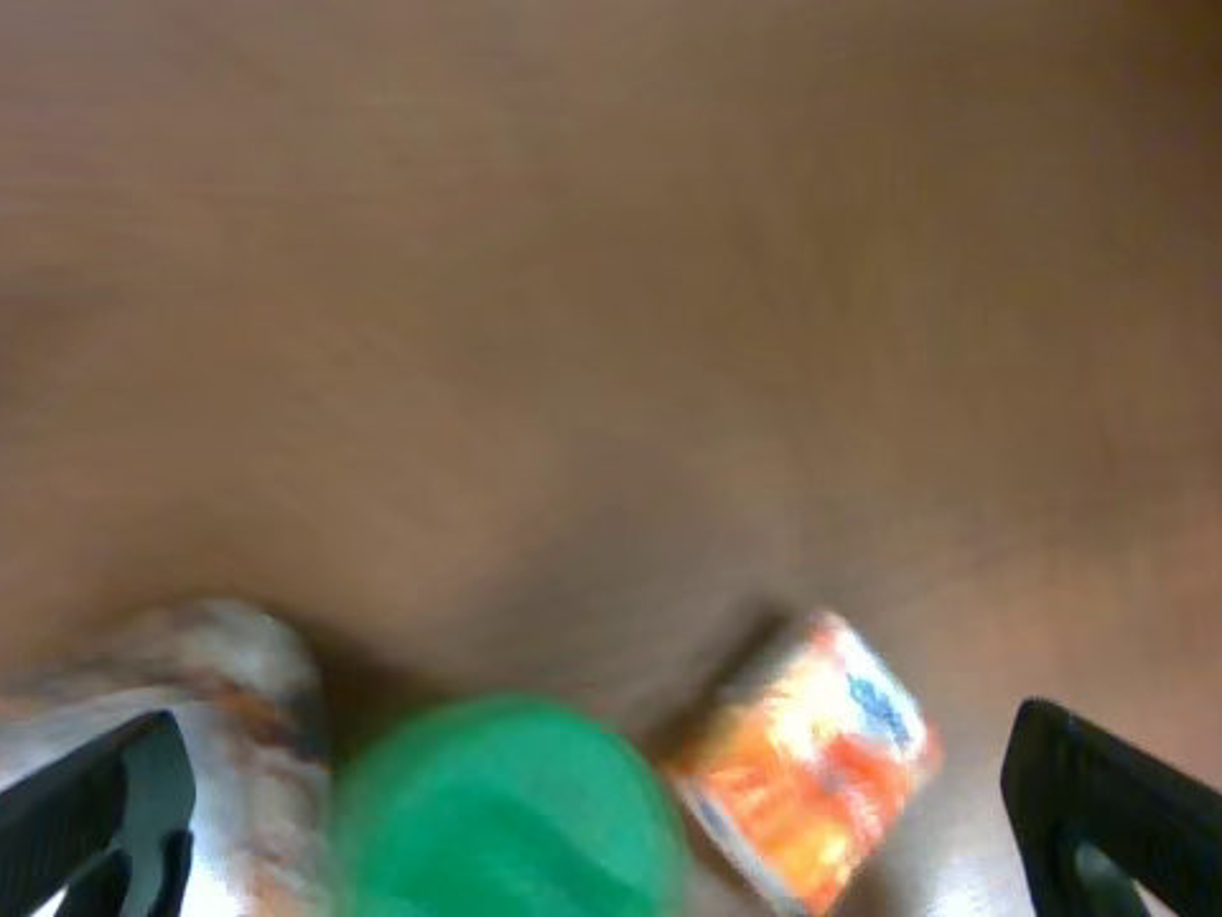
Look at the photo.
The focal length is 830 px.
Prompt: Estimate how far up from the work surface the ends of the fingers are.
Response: 5.7 inches

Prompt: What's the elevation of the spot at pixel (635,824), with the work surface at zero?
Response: 3.3 inches

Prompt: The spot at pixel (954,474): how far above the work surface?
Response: 0.0 inches

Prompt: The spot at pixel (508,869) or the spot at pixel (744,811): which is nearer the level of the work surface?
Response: the spot at pixel (744,811)

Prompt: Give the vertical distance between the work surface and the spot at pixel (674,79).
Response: 0.0 inches

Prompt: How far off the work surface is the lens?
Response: 9.4 inches

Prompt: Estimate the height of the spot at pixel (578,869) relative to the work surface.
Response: 3.4 inches

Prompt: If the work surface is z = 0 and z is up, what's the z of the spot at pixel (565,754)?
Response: 3.3 inches

